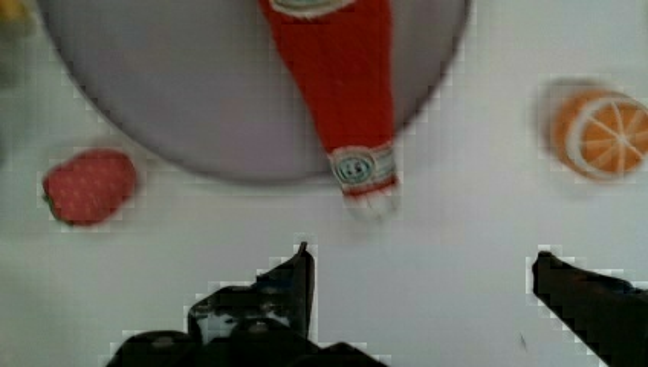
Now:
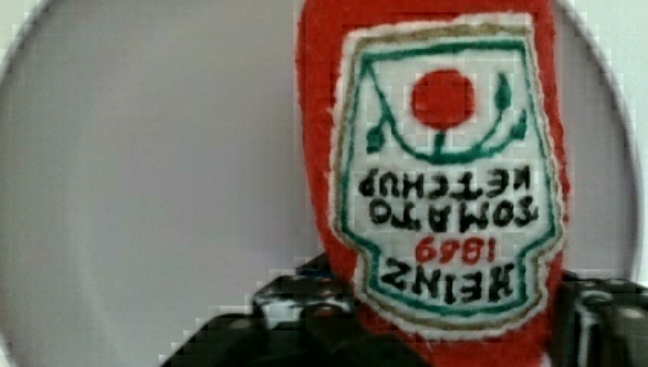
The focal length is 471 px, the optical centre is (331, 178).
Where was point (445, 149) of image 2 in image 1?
out of view
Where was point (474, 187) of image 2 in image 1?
out of view
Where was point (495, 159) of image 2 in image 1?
out of view
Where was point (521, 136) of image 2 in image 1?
out of view
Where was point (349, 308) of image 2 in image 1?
on the gripper
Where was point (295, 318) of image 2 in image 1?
on the gripper
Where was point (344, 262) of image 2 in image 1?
moved
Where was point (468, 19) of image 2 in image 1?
out of view
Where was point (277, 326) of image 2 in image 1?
on the gripper
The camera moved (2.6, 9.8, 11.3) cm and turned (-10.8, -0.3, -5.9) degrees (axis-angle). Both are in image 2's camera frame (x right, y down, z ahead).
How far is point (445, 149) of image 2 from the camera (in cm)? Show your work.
Match in image 1: out of view, so can't triangulate
Depth by eye ≈ 12.1 cm
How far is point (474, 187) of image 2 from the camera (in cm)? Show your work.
Match in image 1: out of view, so can't triangulate
Depth by eye ≈ 12.2 cm
